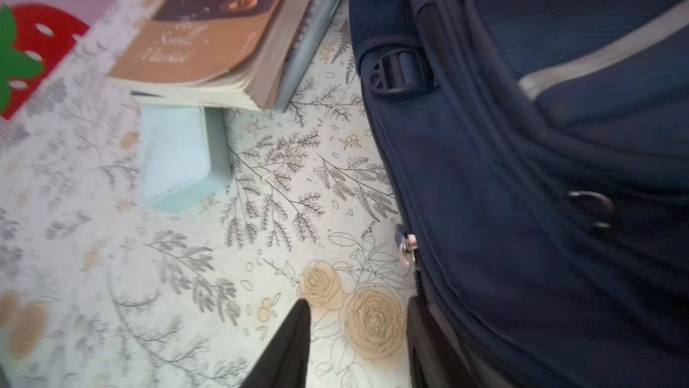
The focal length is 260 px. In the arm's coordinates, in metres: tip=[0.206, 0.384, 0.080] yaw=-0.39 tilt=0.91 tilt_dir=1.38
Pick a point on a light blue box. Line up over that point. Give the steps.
Light blue box: at (180, 156)
Going straight down, the gripper lands at: (385, 304)
Offset right in the image ~ -0.155 m
Offset up in the image ~ 0.098 m
Image right, in the arm's axes = (cos(yaw), sin(yaw)) = (cos(-0.39), sin(-0.39)) = (0.925, -0.380)
Image up, in the arm's axes = (-sin(yaw), cos(yaw)) = (0.380, 0.925)
Move = offset right * image right + offset up * image up = -0.155 * (0.925, -0.380) + 0.098 * (0.380, 0.925) = (-0.106, 0.150) m
New position = tip + move = (0.206, 0.384) + (-0.106, 0.150) = (0.100, 0.534) m
Distance to move = sqrt((-0.106)**2 + 0.150**2) = 0.184 m
Lined up already (within 0.02 m)? 0.184 >= 0.02, so no
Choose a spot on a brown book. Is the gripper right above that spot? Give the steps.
Brown book: at (216, 19)
Going straight down, the gripper lands at: (385, 304)
Offset right in the image ~ -0.124 m
Offset up in the image ~ 0.198 m
Image right, in the arm's axes = (cos(yaw), sin(yaw)) = (cos(-0.39), sin(-0.39)) = (0.925, -0.380)
Image up, in the arm's axes = (-sin(yaw), cos(yaw)) = (0.380, 0.925)
Move = offset right * image right + offset up * image up = -0.124 * (0.925, -0.380) + 0.198 * (0.380, 0.925) = (-0.039, 0.230) m
New position = tip + move = (0.206, 0.384) + (-0.039, 0.230) = (0.167, 0.614) m
Distance to move = sqrt((-0.039)**2 + 0.230**2) = 0.233 m
Lined up (within 0.02 m)? 0.233 >= 0.02, so no
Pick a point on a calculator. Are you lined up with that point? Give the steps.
Calculator: at (313, 27)
Going straight down, the gripper lands at: (385, 304)
Offset right in the image ~ -0.054 m
Offset up in the image ~ 0.213 m
Image right, in the arm's axes = (cos(yaw), sin(yaw)) = (cos(-0.39), sin(-0.39)) = (0.925, -0.380)
Image up, in the arm's axes = (-sin(yaw), cos(yaw)) = (0.380, 0.925)
Move = offset right * image right + offset up * image up = -0.054 * (0.925, -0.380) + 0.213 * (0.380, 0.925) = (0.031, 0.218) m
New position = tip + move = (0.206, 0.384) + (0.031, 0.218) = (0.237, 0.602) m
Distance to move = sqrt(0.031**2 + 0.218**2) = 0.220 m
Lined up (within 0.02 m)? 0.220 >= 0.02, so no
